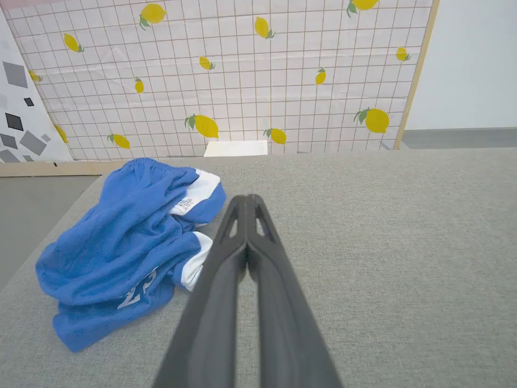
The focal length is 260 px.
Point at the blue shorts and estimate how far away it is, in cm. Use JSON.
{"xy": [124, 242], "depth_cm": 23.6}
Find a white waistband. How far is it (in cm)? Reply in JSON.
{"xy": [203, 187], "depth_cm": 30.6}
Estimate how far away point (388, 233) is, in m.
0.281
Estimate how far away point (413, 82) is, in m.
0.804
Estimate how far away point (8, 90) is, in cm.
90.2
